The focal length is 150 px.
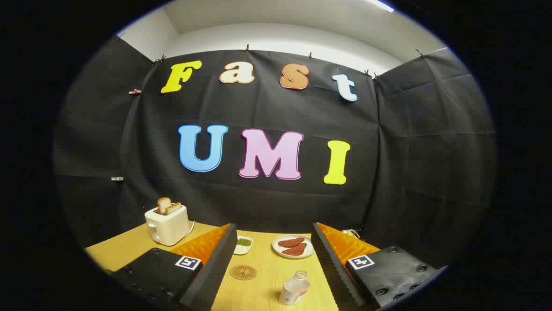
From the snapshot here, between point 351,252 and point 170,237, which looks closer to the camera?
point 351,252

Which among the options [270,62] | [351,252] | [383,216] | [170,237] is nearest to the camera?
[351,252]

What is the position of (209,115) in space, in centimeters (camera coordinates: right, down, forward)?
(-38.7, -27.2, 81.1)

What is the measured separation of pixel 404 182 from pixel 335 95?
788mm

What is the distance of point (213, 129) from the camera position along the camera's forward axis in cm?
80.6

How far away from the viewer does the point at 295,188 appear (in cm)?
82.6

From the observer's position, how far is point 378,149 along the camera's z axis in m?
0.915

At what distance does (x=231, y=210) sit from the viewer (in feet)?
2.562

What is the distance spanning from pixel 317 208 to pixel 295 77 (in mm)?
958

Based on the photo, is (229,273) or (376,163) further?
(376,163)

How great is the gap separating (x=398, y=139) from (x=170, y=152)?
1448 millimetres

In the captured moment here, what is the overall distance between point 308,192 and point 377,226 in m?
0.593

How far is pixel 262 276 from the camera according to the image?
0.331 m

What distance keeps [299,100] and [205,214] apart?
959mm

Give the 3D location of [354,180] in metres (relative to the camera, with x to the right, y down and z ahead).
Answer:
(0.499, 0.173, 0.871)

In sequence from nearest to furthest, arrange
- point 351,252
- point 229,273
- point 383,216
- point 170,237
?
1. point 351,252
2. point 229,273
3. point 170,237
4. point 383,216

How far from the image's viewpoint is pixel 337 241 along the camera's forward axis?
0.097 meters

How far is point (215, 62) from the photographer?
84.0 centimetres

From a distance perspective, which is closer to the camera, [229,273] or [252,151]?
[229,273]

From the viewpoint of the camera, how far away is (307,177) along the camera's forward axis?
0.838 meters

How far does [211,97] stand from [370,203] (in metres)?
1.328

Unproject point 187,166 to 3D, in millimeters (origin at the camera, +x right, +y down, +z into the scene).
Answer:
(-507, 66, 775)

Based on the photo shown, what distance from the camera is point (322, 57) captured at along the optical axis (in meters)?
0.961
